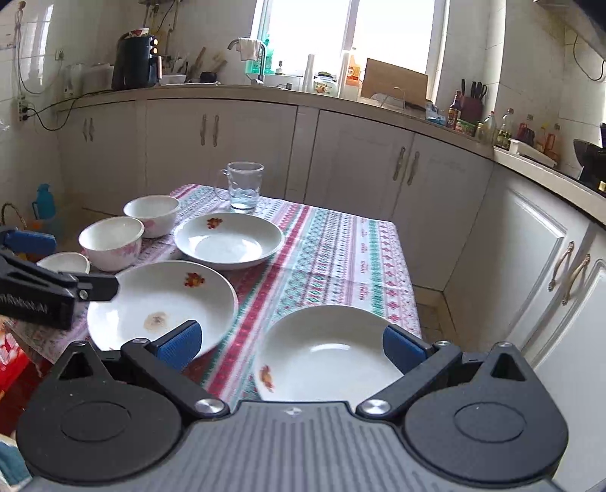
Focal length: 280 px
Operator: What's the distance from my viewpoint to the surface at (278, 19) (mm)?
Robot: 1226 mm
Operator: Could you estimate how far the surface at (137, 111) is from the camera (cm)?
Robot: 109.3 cm
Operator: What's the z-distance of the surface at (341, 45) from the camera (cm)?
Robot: 124.8 cm
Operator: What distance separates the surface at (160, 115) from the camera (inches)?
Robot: 42.9 in
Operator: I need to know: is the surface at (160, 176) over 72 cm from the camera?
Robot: yes
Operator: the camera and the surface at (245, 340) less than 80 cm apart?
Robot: yes
